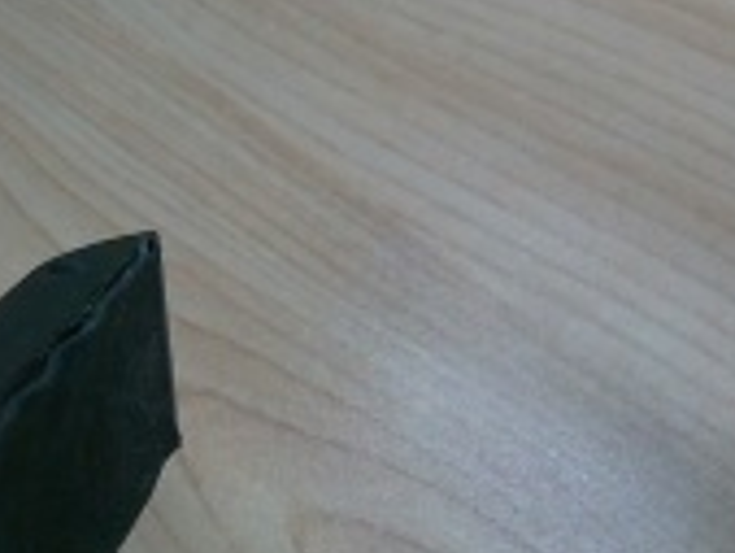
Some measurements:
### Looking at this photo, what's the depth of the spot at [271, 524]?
Close to 5.4 inches.

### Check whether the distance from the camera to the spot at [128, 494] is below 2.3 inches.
no

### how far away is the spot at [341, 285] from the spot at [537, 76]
Roughly 2.0 inches.

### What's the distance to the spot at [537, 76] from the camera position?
Estimated at 6.4 inches.

